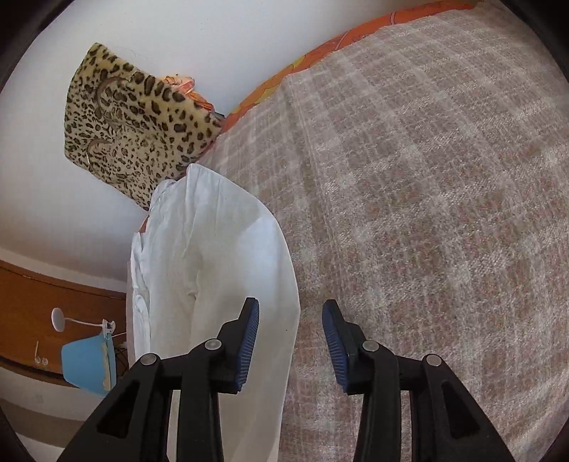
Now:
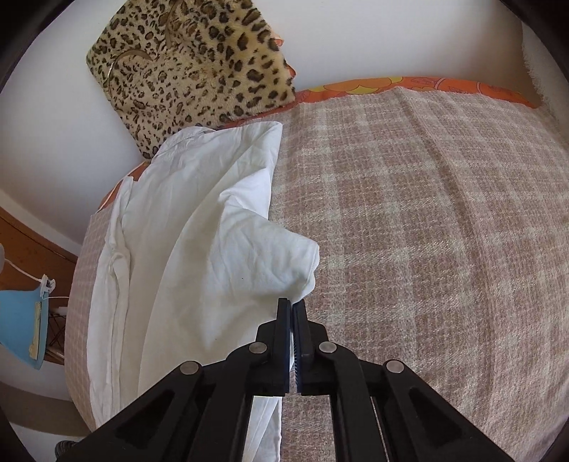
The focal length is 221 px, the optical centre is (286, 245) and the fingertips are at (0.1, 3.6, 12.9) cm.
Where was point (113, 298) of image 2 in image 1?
[142, 327]
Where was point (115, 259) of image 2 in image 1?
[138, 299]
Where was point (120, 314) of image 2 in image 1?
[147, 338]
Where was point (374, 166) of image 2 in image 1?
[250, 189]
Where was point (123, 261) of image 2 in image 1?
[142, 299]
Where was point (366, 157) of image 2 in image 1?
[247, 181]
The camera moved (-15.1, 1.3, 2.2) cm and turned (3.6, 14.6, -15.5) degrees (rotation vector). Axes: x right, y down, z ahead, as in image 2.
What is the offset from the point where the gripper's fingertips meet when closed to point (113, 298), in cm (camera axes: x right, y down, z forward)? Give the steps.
Match in image 1: (142, 327)
Lens distortion: too large to triangulate
Depth by eye ≈ 22.1 cm
Right of the camera ≈ -23.1 cm
Down from the camera ≈ 7.0 cm
From the fingertips = (right, down, depth) − fingertips = (-23.1, 7.0, 22.1) − (0.1, 3.6, 12.9) = (-23.2, 3.4, 9.2) cm
Is that point where the fingertips would close? no
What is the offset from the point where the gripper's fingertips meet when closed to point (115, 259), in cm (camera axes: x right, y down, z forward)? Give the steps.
Match in image 1: (138, 299)
Lens distortion: too large to triangulate
Depth by eye ≈ 23.0 cm
Right of the camera ≈ -23.0 cm
Down from the camera ≈ 1.8 cm
From the fingertips = (right, down, depth) − fingertips = (-23.0, 1.8, 23.0) − (0.1, 3.6, 12.9) = (-23.1, -1.8, 10.1) cm
Is that point where the fingertips would close? no
